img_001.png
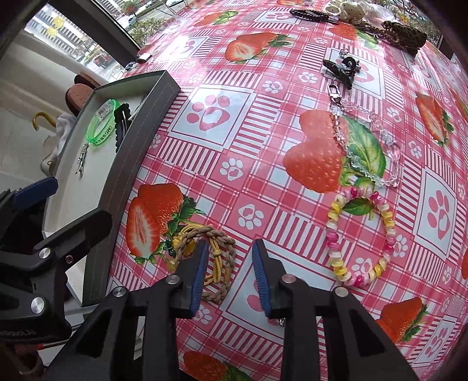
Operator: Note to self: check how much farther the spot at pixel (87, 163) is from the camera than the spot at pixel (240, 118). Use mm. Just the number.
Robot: 62
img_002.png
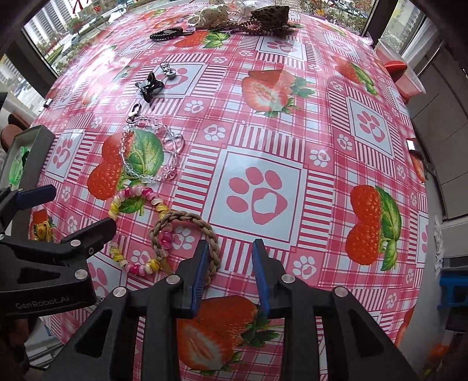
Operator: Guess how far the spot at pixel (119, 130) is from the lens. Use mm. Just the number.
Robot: 161
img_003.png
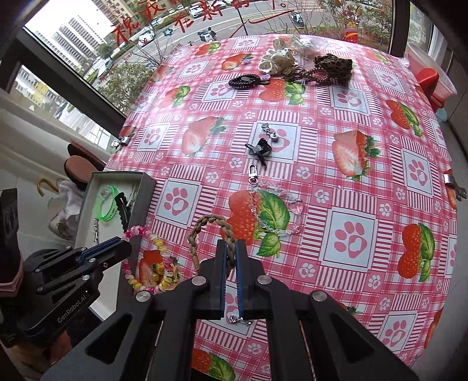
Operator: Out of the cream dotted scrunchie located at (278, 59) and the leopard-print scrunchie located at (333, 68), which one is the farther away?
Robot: cream dotted scrunchie
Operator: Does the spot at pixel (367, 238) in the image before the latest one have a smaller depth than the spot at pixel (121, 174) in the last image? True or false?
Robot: True.
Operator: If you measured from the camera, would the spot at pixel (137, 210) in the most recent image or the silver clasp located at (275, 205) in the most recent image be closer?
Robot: silver clasp located at (275, 205) in the most recent image
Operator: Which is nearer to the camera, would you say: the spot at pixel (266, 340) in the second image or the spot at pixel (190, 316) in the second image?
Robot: spot at pixel (190, 316) in the second image
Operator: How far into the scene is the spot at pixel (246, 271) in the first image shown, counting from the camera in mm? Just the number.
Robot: 128
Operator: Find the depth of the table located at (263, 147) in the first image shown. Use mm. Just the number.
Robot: 141
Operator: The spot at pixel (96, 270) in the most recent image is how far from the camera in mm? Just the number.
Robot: 115
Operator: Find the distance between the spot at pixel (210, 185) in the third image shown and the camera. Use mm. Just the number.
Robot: 267
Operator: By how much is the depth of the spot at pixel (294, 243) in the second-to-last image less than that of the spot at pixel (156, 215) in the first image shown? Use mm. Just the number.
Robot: 30
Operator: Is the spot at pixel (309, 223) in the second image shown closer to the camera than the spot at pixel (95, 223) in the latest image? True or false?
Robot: True.
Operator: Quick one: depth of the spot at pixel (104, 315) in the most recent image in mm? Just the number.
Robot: 239
